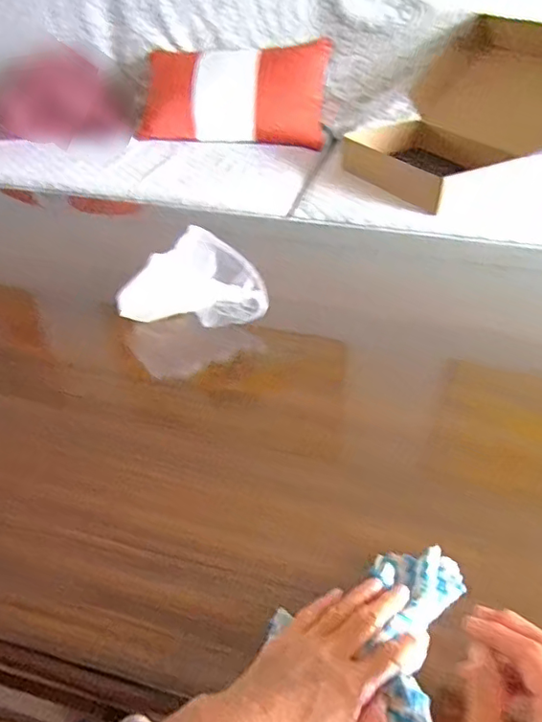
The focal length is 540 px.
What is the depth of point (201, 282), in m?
0.696
